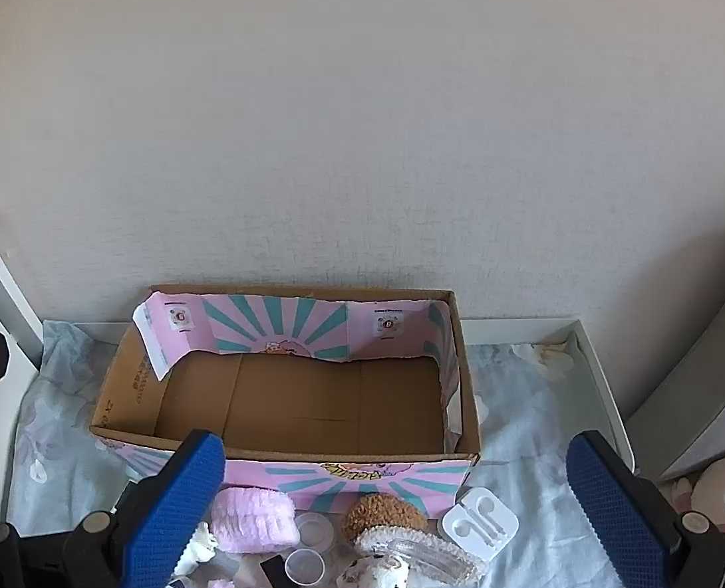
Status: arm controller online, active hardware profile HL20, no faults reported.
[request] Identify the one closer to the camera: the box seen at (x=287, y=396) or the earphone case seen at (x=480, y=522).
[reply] The earphone case
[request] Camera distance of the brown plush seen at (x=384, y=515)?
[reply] 29 centimeters
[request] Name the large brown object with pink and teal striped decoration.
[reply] An open cardboard box
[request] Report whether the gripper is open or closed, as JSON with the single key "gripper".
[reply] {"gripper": "open"}
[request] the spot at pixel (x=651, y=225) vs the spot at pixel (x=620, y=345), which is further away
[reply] The spot at pixel (x=620, y=345)
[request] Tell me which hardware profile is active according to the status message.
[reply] The active hardware profile is HL20.
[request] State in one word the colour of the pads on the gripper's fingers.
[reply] Blue
